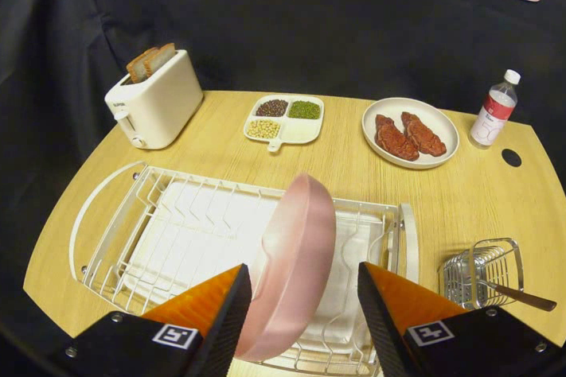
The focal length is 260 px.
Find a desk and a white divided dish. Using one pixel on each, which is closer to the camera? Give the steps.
Desk: pixel (470, 207), depth ~ 35.7 cm
White divided dish: pixel (285, 119), depth ~ 50.2 cm
Comparison: 35.7 < 50.2
Closer: desk
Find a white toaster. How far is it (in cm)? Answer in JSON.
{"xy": [155, 99], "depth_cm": 40.4}
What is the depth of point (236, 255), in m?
0.318
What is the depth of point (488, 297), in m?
0.214
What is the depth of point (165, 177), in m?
0.405
